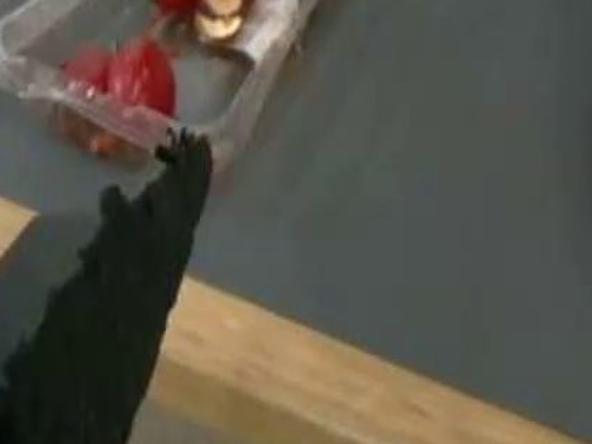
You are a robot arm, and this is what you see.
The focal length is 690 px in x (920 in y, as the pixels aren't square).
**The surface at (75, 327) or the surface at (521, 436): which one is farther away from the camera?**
The surface at (521, 436)

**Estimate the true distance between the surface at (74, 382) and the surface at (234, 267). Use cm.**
About 17.1 centimetres

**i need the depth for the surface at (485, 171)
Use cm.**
About 29.1 centimetres

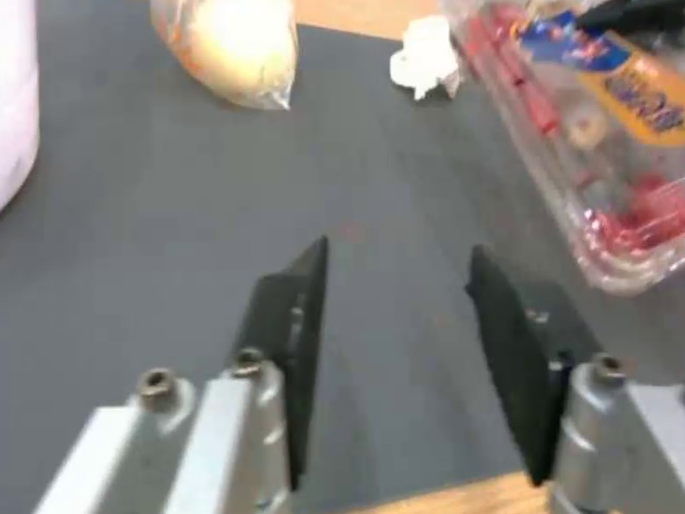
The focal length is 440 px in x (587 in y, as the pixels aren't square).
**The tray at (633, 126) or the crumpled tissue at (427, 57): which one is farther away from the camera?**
The crumpled tissue

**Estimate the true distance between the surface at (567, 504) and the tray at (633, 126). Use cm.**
About 15.6 centimetres

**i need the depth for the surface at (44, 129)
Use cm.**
About 25.7 centimetres

